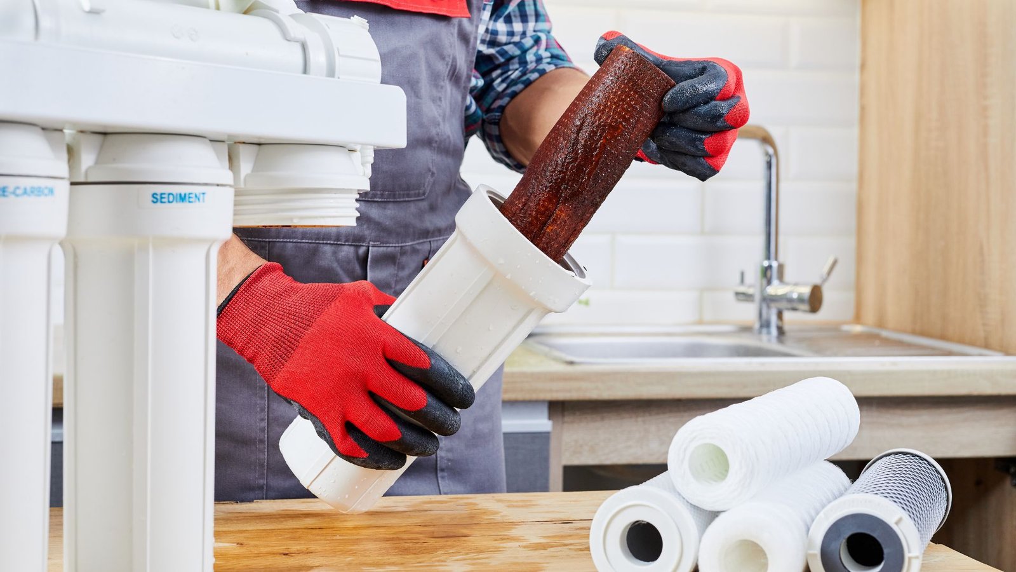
[request] Work out how long the filter canister cap located at (150, 160) is. (in metres)
[reply] Approximately 0.098m.
[request] How broad is the rusty brown used filter cartridge located at (588, 152), in metres?
[reply] Best guess: 0.063m.
[request] Distance between the white filter canister located at (455, 326) and the filter canister cap located at (150, 160) please
(in metres)
[reply] Estimated: 0.296m.
[request] Across, is the red knit glove located at (345, 367) bigger than 0.049m?
[reply] Yep
[request] Tell me the width of the white filter canister located at (455, 326) in the real world. (in metres)
[reply] About 0.092m across.
[request] Which is closer: the filter canister cap located at (150, 160), the white filter canister located at (455, 326)?
[reply] Closer: the filter canister cap
[request] Using depth, how far is the red knit glove located at (345, 367) from the rusty brown used filter cartridge located at (588, 152), in metres?
[reply] My estimate is 0.254m.
